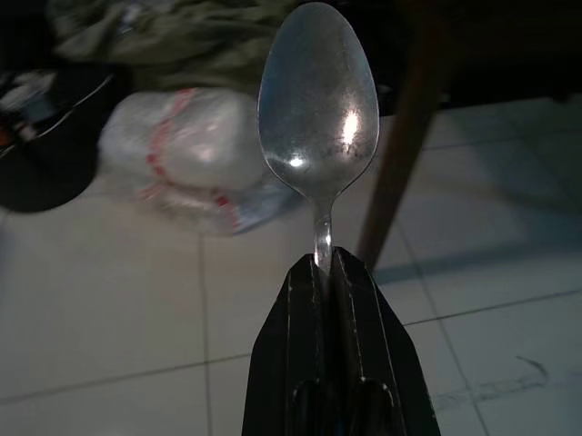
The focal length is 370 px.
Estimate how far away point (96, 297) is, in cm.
91.0
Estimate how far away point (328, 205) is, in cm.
12.3
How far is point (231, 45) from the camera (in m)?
0.934
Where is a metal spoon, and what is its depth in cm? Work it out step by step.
Pixel: (318, 109)
Edge pixels: (262, 145), (376, 145)
Apparent span = 376 - 262 = 114 px
Real span ~ 4.0 cm
Distance from the camera = focal length * real span / apparent span = 370 * 4.0 / 114 = 13.0 cm
